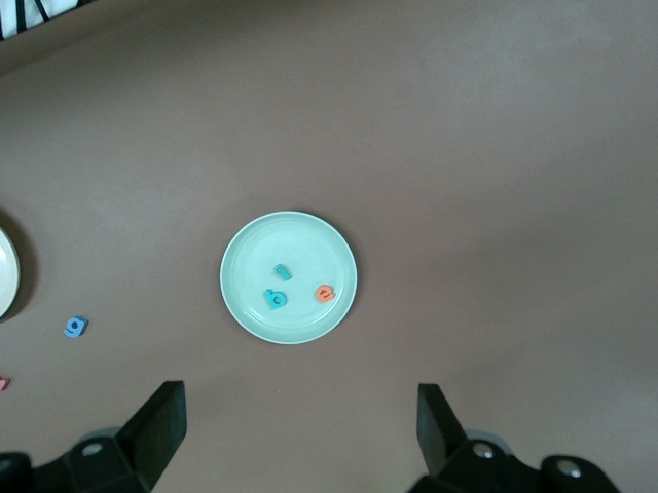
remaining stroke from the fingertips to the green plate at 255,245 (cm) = 43
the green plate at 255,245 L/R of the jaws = left
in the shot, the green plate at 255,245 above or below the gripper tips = above
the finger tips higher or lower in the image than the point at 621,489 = higher
